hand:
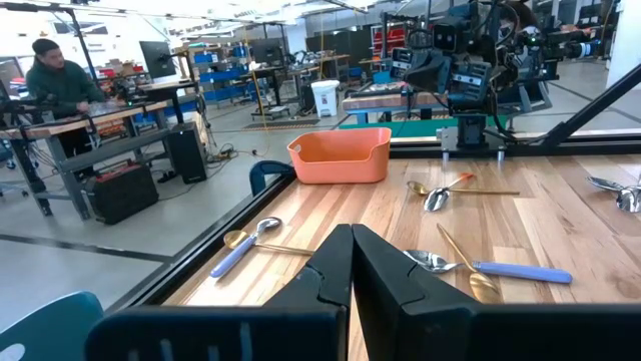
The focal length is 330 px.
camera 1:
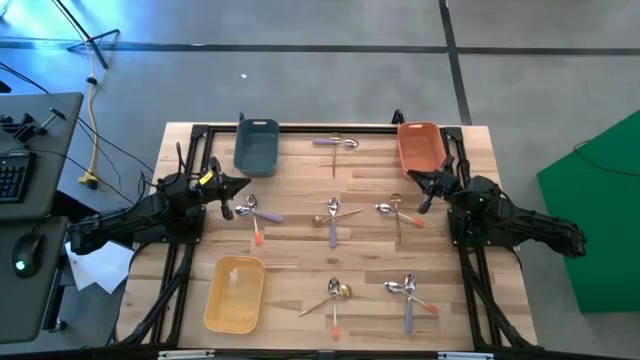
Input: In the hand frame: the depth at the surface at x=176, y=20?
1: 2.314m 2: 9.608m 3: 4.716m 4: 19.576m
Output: 3
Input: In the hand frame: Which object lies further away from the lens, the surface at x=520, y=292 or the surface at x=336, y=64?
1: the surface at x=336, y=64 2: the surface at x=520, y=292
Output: 1
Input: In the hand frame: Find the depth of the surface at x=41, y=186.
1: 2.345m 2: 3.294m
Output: 2
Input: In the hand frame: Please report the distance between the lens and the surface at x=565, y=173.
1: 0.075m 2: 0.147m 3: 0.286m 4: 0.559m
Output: 4
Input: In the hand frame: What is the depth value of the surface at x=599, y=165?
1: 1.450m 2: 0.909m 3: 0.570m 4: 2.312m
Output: 3
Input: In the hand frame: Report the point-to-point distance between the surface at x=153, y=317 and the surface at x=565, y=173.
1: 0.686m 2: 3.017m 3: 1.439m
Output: 1
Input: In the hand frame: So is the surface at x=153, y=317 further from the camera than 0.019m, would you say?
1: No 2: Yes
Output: 2
